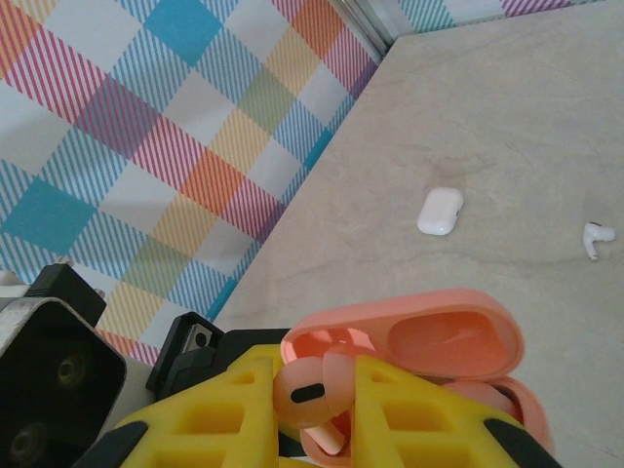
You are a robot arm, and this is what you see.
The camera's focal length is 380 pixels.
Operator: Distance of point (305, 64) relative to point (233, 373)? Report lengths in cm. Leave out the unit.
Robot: 70.9
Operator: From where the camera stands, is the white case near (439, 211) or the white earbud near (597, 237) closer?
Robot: white earbud
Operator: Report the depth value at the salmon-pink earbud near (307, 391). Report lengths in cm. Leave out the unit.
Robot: 8.2
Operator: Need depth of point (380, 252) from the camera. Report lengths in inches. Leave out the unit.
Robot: 19.5
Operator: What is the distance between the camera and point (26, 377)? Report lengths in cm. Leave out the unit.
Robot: 8.8
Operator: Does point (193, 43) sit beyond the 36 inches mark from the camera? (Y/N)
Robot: N
